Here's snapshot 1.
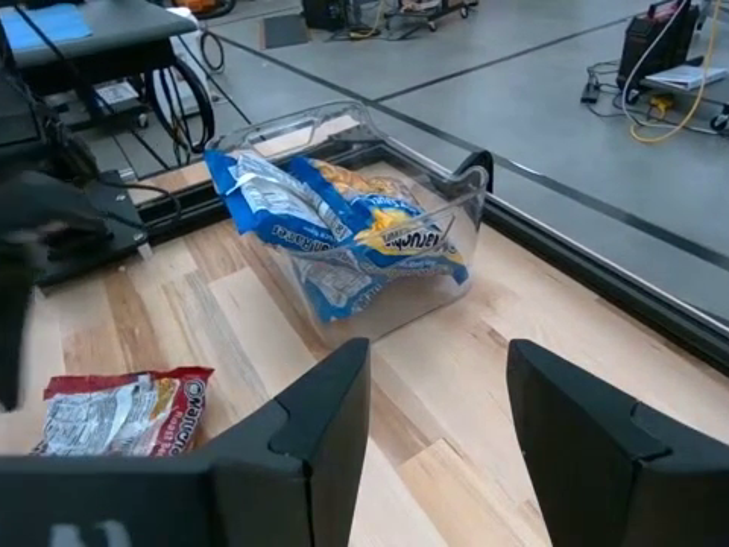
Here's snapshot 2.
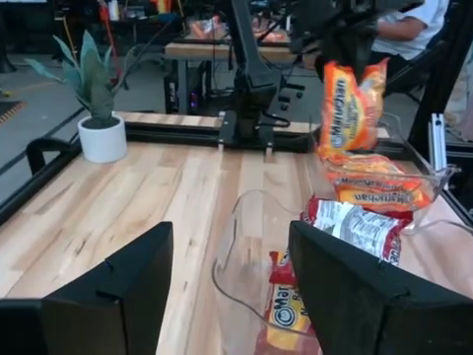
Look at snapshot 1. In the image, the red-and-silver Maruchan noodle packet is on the left.
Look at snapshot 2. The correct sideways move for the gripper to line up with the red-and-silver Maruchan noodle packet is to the right.
